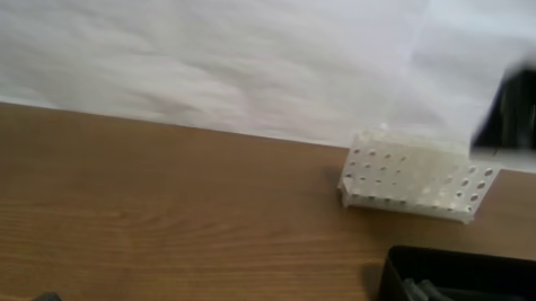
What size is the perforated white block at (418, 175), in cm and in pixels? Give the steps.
Real size ≈ 19.4 cm
Edges: (344, 165), (490, 185)
Size in the image = sqrt((490 - 344)^2 + (185 - 165)^2) = 147 px
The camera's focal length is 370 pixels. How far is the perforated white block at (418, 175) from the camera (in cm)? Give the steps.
Depth = focal length * real size / size in the image = 370 * 19.4 / 147 = 48.8 cm
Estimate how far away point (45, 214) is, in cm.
37.9
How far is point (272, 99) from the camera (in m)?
0.605
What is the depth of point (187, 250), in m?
0.365
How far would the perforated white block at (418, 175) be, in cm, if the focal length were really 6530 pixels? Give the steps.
Depth = focal length * real size / size in the image = 6530 * 19.4 / 147 = 861.8 cm
